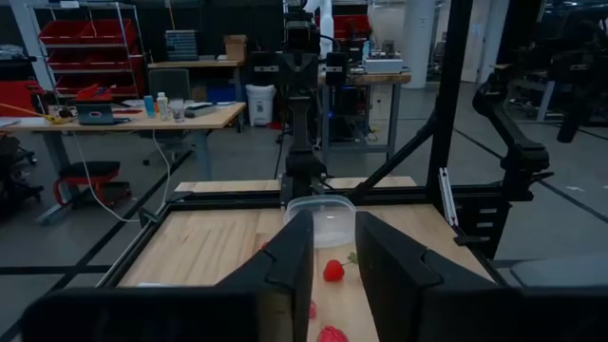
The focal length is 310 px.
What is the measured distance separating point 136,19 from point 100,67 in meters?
0.792

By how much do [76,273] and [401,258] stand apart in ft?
7.758

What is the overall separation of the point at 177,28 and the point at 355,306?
4.568 m

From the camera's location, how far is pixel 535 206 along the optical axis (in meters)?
2.473

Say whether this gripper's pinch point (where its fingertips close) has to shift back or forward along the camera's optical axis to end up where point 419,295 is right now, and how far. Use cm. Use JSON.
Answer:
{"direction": "back", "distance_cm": 5.1}

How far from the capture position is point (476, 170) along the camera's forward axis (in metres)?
3.070

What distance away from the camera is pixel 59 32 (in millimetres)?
3895

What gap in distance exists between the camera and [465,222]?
85.4cm

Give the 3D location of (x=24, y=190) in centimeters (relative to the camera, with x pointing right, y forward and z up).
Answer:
(-241.6, 260.6, -14.2)

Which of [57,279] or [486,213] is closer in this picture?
[486,213]

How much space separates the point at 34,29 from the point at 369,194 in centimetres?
521.3

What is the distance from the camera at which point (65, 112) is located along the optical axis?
212.5cm

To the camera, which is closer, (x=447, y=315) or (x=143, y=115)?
(x=447, y=315)

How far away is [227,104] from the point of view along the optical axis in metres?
2.449

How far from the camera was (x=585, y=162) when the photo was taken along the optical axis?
3248 millimetres

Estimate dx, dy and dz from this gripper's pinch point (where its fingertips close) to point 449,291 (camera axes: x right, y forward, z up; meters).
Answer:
(0.016, -0.055, -0.002)

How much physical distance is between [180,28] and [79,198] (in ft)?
8.740

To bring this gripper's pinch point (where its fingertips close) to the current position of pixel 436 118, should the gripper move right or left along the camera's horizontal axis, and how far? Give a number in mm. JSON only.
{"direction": "right", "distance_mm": 306}

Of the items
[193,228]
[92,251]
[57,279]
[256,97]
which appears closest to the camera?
[193,228]

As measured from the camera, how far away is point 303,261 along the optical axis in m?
0.072

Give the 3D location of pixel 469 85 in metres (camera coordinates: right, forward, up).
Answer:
(2.956, 5.521, 1.590)

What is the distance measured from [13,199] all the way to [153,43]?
101.93 inches

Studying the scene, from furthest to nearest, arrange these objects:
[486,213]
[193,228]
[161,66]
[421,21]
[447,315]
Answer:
1. [421,21]
2. [161,66]
3. [486,213]
4. [193,228]
5. [447,315]

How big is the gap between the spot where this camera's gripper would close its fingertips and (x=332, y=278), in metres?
0.510

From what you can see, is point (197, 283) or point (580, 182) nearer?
point (197, 283)

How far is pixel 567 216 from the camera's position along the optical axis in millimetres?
2333

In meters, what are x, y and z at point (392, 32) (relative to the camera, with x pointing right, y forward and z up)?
(1.356, 4.794, 2.212)
